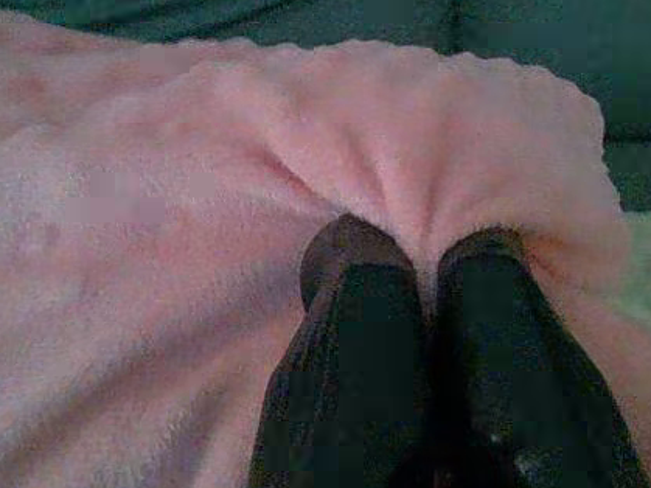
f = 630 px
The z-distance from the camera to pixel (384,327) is 7 centimeters.
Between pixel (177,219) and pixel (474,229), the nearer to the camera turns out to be pixel (474,229).
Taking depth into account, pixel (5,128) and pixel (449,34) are 49 centimeters apart.
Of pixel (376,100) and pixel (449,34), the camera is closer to pixel (376,100).
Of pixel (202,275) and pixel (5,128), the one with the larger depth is pixel (5,128).
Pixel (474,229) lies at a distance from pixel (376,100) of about 3 centimeters.
